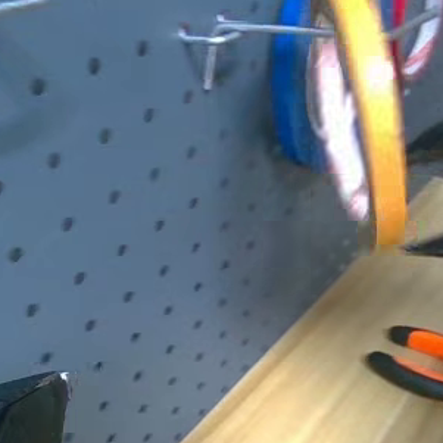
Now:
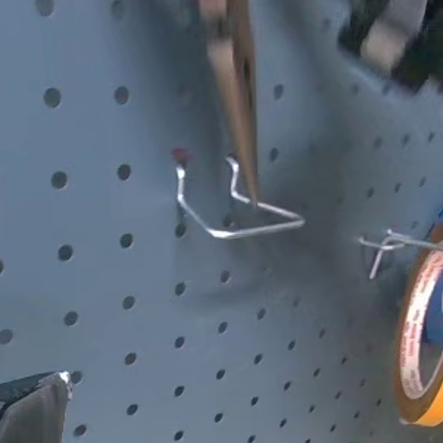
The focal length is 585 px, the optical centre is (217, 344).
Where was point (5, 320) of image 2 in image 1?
out of view
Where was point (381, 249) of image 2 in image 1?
[212, 44]
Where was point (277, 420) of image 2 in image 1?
[121, 294]
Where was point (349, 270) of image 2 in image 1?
[174, 81]
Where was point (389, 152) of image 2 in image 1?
out of view
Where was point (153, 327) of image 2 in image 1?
out of view
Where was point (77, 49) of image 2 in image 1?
out of view
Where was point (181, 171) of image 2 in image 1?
out of view
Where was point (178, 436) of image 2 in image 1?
out of view
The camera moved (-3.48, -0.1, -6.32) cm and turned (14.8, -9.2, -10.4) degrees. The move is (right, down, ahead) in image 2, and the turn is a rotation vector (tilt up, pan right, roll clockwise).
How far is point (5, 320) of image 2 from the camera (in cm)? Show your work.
Same point in image 1: out of view, so can't triangulate
Estimated depth ≈ 18.8 cm
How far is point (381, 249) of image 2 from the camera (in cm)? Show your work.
Same point in image 1: (212, 44)
Lens distortion: too large to triangulate
Estimated depth ≈ 31.0 cm
